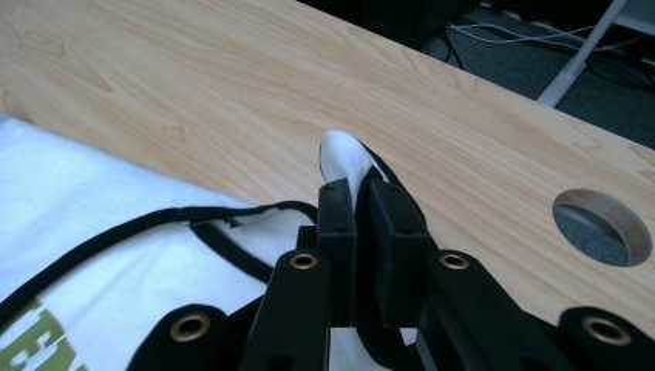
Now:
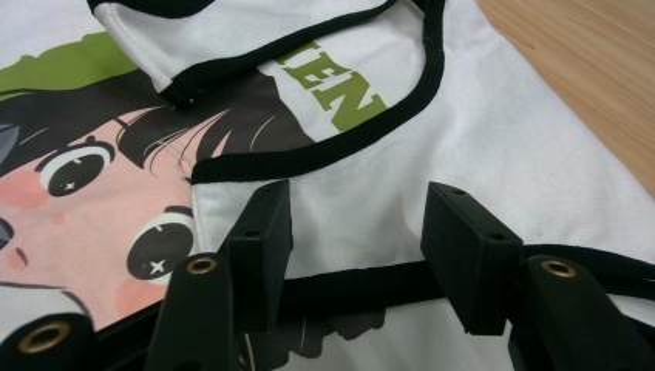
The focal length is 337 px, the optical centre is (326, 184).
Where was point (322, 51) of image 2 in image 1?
[43, 310]
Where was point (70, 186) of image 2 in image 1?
out of view
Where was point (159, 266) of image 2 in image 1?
out of view
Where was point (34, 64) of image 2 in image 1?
out of view
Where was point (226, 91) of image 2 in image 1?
out of view
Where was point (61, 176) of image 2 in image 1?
out of view
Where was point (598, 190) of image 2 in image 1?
out of view
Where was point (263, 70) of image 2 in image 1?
out of view
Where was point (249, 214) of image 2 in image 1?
on the gripper
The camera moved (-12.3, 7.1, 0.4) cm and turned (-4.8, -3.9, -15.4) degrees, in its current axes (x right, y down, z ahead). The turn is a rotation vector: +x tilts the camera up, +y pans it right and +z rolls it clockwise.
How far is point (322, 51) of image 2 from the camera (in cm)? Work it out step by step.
In image 1: (43, 310)
Lens distortion: small
With the camera's turn undone = (43, 310) rotated by (4.8, 3.9, 15.4) degrees = (67, 203)
Disparity in x = 67 - 322 = -255 px
Pixels from centre = 67 - 326 = -259 px
Depth = (focal length * move right - pixels from centre * move ahead) / disparity = (337 * (-12.3) - (-259) * 0.4) / (-255) = (-4145.1 - (-103.6)) / (-255) = -4041.5 / (-255) = 15.8 cm
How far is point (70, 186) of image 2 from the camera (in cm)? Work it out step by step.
In image 1: out of view, so can't triangulate
Estimated depth ≈ 11.0 cm
